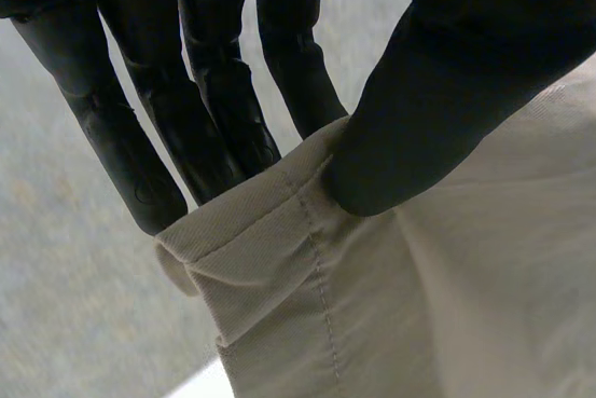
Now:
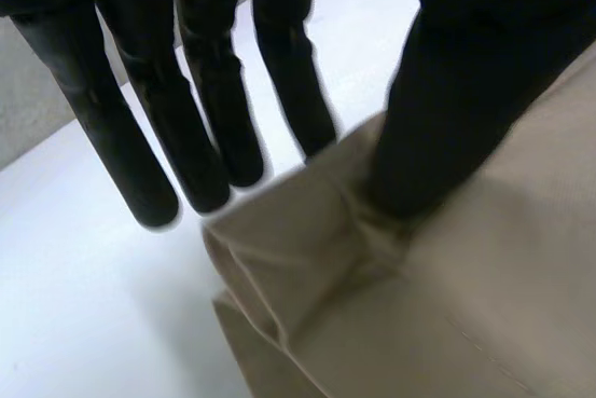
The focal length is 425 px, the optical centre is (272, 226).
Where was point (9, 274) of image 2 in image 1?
out of view
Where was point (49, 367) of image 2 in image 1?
out of view
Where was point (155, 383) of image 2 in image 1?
out of view
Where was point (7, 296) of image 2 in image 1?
out of view
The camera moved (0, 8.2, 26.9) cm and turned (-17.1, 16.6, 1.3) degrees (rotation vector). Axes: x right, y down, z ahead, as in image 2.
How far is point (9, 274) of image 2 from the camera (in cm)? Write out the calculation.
Match in image 1: out of view, so can't triangulate
Depth by eye ≈ 35.1 cm
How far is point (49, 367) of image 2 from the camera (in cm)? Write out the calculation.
Match in image 1: out of view, so can't triangulate
Depth by eye ≈ 28.1 cm
